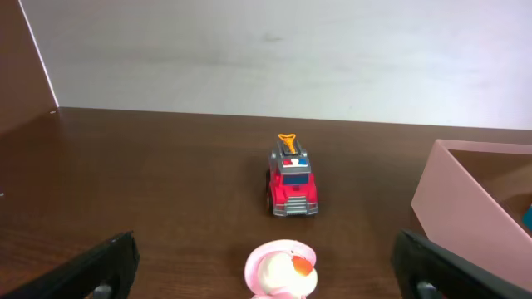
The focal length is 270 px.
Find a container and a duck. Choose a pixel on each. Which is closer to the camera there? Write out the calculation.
Container: pixel (453, 207), depth ~ 27.2 cm
Duck: pixel (281, 270), depth ~ 22.7 cm
Depths: 22.7 < 27.2
Closer to the camera: duck
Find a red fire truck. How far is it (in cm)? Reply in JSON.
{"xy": [290, 183], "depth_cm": 33.4}
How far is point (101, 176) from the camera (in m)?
0.415
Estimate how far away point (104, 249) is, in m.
0.078
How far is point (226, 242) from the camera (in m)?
0.309
